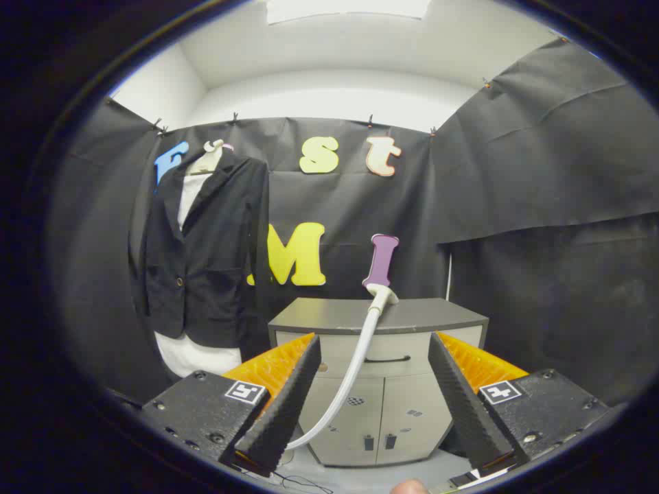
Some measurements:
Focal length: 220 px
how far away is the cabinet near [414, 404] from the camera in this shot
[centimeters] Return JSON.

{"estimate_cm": 40.3}

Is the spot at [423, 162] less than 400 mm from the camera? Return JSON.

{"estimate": false}

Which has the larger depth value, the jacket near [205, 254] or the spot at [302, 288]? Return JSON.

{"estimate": "spot at [302, 288]"}

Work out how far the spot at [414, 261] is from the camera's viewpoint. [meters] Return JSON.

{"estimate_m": 0.964}

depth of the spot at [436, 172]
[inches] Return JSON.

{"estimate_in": 37.8}

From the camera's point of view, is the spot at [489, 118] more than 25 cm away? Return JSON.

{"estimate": true}

